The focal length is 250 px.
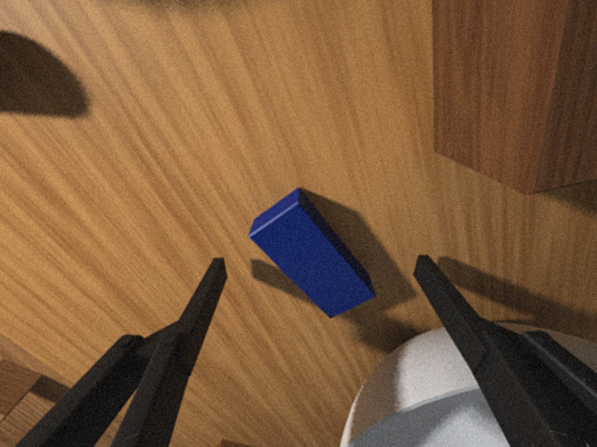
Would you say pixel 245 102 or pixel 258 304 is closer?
pixel 245 102

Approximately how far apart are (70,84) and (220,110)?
2.41 inches

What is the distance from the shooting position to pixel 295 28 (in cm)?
9.2

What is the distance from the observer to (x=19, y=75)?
0.10 m

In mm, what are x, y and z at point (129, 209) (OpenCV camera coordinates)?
(-88, -7, 129)

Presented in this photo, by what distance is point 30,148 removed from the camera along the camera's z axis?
115 mm

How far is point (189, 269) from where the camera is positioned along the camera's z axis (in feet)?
0.48

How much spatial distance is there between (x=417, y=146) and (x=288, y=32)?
2.77 inches

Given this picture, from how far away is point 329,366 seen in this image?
0.19 meters

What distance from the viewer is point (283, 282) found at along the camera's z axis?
15.0 centimetres

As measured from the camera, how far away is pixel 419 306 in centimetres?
15.8

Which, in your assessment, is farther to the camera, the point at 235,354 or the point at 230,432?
the point at 230,432

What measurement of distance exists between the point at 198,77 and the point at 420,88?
9.0 cm

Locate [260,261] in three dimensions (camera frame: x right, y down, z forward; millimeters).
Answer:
(-22, 22, 143)

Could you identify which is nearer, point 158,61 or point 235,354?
point 158,61

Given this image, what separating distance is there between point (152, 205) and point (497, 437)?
29.2 cm

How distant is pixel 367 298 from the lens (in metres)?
0.13
